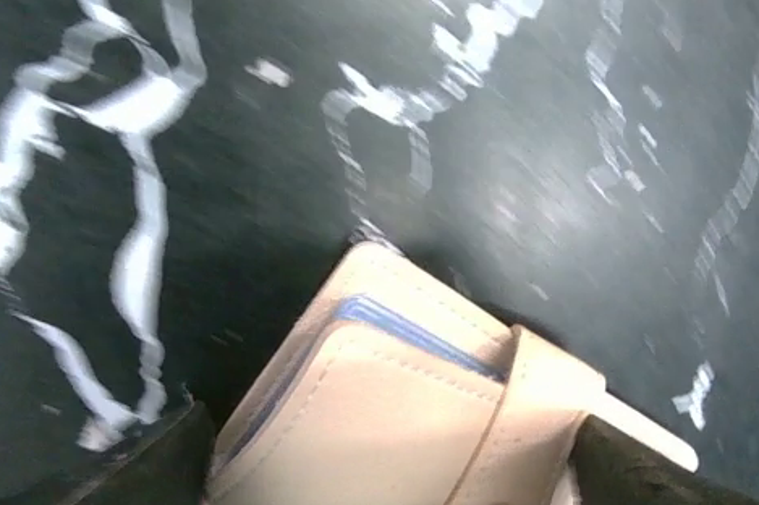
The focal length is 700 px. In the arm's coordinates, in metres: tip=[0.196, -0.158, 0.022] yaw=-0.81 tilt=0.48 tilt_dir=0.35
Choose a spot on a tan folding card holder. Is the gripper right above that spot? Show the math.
Tan folding card holder: at (392, 496)
Going straight down, the gripper lands at: (385, 423)
Gap right in the image ~ -0.003 m
Gap up in the image ~ -0.006 m
Image right, in the arm's axes = (cos(yaw), sin(yaw)) = (cos(-0.81), sin(-0.81)) = (0.689, -0.724)
Image up, in the arm's axes = (-sin(yaw), cos(yaw)) = (0.724, 0.689)
Move = gap right * image right + gap up * image up = -0.003 * (0.689, -0.724) + (-0.006) * (0.724, 0.689) = (-0.006, -0.002) m
New position = tip + move = (0.196, -0.158) + (-0.006, -0.002) = (0.190, -0.160) m
Length of the move = sqrt((-0.006)**2 + (-0.002)**2) = 0.006 m
Lined up (within 0.02 m)? 0.006 < 0.02, so yes
